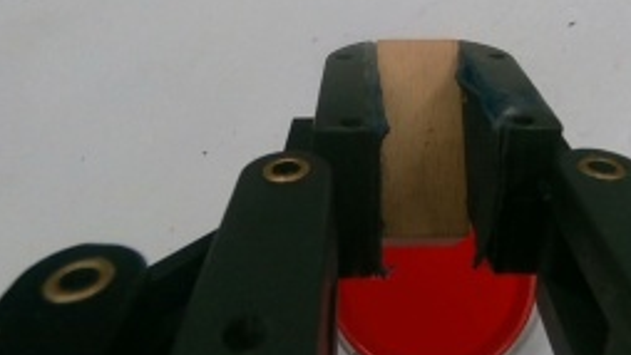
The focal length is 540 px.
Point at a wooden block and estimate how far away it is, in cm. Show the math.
Position in the image: (421, 155)
Endpoints: (420, 39), (426, 238)
Span in the image = sqrt((426 - 420)^2 + (238 - 39)^2) = 199 px
Physical span: about 3.9 cm
Depth = focal length * physical span / span in the image = 540 * 3.9 / 199 = 10.6 cm
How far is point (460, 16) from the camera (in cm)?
26.0
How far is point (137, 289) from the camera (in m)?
0.060
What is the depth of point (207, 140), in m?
0.247
